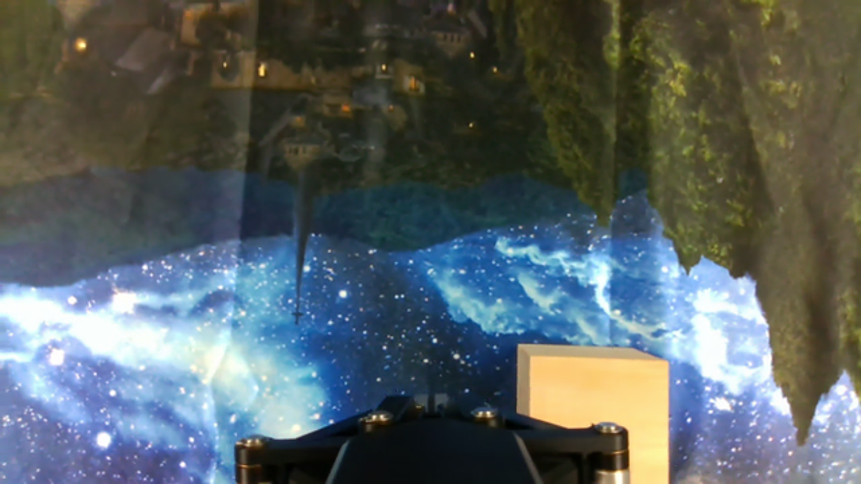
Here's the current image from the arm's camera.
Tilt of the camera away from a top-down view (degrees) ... 5
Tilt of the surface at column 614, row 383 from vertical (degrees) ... 85
